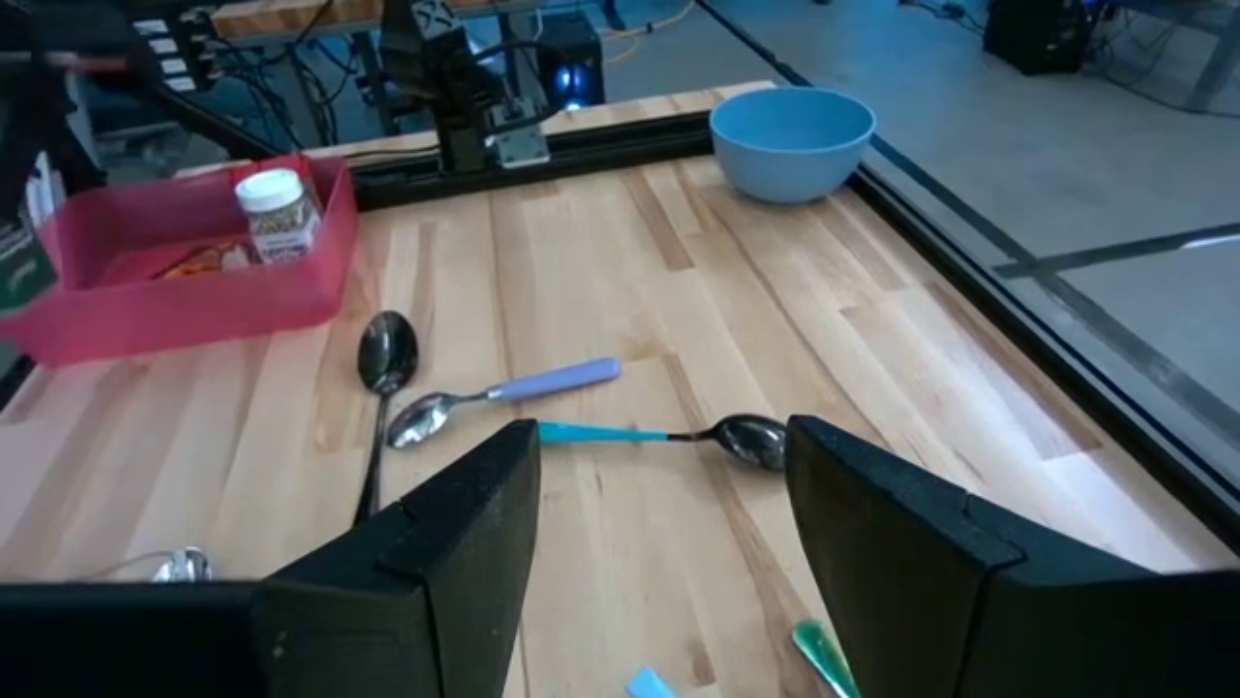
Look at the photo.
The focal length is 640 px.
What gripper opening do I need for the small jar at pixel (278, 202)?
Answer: 2.0 in.
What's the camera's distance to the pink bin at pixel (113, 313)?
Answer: 18.5 in.
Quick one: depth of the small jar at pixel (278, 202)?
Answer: 18.4 in.
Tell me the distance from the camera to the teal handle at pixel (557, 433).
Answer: 15.6 in.
